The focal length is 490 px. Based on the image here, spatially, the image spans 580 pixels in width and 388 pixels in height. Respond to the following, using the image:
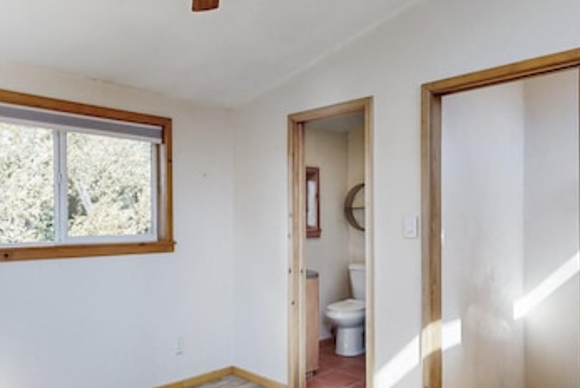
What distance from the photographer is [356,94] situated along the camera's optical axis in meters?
3.18

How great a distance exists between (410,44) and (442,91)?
1.13 ft

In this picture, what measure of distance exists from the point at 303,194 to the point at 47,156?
176 cm

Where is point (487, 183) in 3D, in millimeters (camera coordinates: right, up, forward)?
(1327, 64, 3517)

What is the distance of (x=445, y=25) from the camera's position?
2.82 m

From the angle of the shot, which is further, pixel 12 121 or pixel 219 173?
pixel 219 173

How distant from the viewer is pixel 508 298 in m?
3.79

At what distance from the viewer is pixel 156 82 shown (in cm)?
332

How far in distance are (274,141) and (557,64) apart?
5.95ft

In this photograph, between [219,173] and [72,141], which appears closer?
[72,141]

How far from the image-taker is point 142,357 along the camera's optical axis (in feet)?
10.8

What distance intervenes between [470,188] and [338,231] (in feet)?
6.80

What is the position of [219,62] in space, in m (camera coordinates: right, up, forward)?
(-0.48, 0.86, 3.22)

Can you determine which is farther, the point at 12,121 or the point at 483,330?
the point at 483,330

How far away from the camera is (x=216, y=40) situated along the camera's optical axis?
296 centimetres

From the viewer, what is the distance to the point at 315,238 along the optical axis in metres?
4.97

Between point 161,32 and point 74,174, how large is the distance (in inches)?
42.1

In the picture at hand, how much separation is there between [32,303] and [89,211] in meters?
0.69

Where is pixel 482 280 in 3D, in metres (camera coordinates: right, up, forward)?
(1.28, -0.59, 3.42)

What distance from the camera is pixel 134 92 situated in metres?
3.33

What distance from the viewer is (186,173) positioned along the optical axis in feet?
11.9
